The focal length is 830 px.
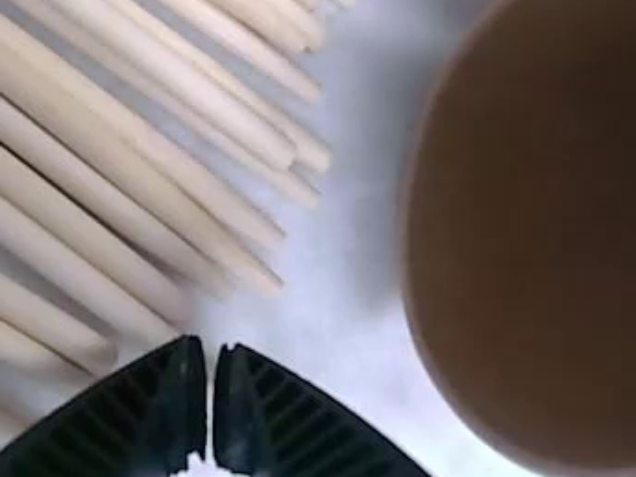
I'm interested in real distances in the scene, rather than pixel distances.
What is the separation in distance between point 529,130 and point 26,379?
0.354 feet

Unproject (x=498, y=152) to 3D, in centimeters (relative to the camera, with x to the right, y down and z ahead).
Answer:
(3.5, -1.7, 16.8)

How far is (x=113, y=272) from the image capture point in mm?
152

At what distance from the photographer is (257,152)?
15.9 cm

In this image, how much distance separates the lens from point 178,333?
0.513 feet

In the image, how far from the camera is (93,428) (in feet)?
0.361

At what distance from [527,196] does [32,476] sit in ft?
0.367

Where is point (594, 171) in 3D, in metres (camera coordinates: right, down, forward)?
(0.056, -0.014, 0.177)

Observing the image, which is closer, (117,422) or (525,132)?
(117,422)

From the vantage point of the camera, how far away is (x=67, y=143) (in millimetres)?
147

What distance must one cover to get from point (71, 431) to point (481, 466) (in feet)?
0.361

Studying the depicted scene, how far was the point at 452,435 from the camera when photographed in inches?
7.35

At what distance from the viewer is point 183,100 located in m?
0.154

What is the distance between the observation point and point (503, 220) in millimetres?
170

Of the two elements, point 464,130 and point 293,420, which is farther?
point 464,130

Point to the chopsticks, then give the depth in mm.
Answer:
(172, 65), 151 mm

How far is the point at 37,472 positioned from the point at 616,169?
13.1 cm
